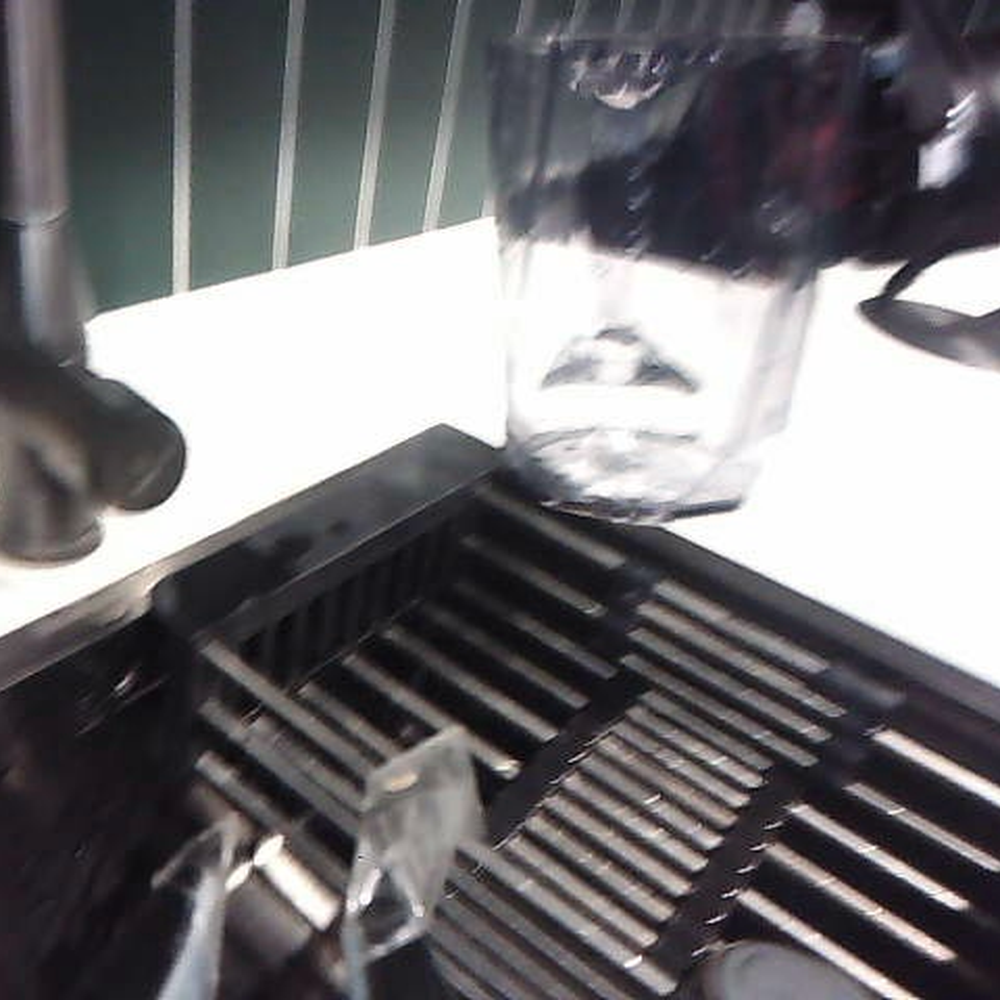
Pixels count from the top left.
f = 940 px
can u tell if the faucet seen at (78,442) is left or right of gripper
Should be left.

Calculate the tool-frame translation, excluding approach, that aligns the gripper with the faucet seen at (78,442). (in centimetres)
Move 9.0 cm left and 5.3 cm down.

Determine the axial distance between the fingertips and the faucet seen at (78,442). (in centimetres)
That'd be 21.3 cm.

